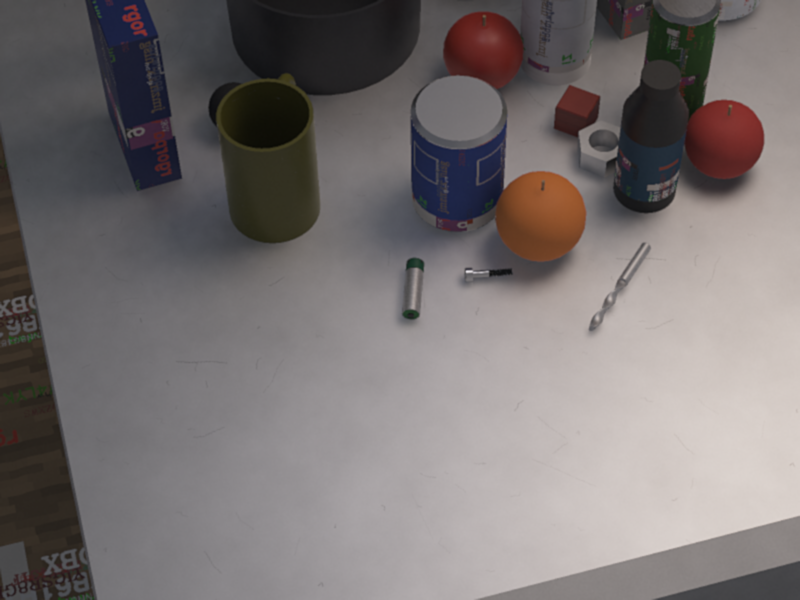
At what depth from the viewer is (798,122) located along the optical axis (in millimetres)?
1559

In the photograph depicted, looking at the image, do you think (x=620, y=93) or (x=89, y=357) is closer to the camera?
(x=89, y=357)

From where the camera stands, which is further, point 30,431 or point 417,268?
point 30,431

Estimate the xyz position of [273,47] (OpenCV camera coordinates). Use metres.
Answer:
(-0.105, -0.209, 1.549)

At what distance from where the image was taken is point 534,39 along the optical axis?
61.13 inches

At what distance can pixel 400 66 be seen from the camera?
160.1 cm

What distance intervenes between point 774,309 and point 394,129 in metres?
0.35

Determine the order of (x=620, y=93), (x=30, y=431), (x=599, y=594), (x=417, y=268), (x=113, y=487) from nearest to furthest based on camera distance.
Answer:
(x=599, y=594) < (x=113, y=487) < (x=417, y=268) < (x=620, y=93) < (x=30, y=431)

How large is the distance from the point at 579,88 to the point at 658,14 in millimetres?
115

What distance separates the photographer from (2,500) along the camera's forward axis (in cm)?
217.0

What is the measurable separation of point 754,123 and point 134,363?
523 millimetres

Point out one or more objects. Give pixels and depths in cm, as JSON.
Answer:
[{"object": "mug", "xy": [275, 176], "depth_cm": 142.5}]

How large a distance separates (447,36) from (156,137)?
0.26m

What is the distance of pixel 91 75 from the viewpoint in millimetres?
1601

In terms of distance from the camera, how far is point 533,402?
55.10 inches

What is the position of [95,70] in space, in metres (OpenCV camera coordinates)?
(-0.261, -0.196, 1.604)

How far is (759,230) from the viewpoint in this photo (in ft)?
4.90

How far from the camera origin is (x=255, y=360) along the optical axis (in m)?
1.43
